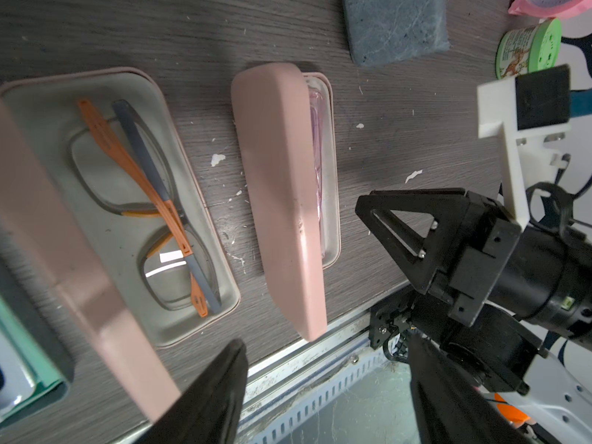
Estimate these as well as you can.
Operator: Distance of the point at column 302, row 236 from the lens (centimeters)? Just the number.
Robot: 13.1
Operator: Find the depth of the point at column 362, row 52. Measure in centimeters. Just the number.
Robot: 17.9
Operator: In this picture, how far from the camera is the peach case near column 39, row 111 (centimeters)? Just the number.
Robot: 13.7
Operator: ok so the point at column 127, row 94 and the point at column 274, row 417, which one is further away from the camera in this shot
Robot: point at column 274, row 417
